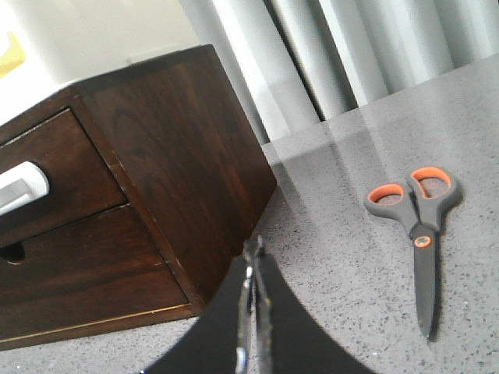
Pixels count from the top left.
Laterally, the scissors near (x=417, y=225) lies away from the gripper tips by 12.7 centimeters right.
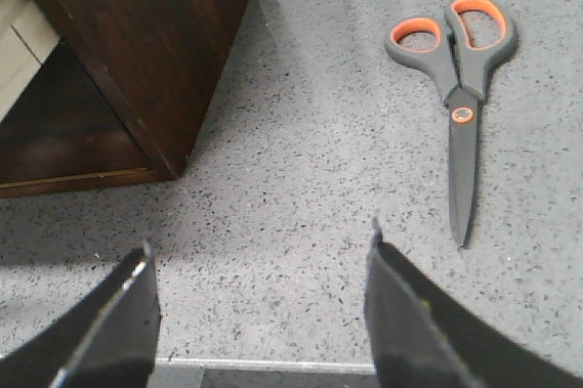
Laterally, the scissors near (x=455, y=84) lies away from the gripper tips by 11.7 centimeters right.
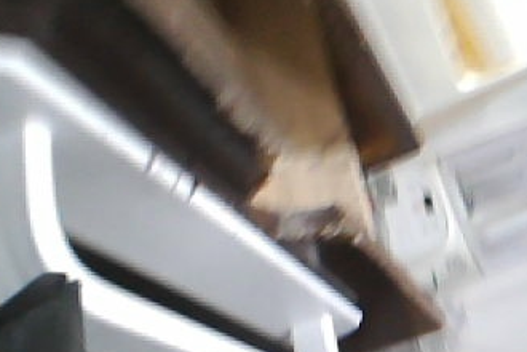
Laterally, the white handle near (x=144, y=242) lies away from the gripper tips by 4.6 centimeters left.
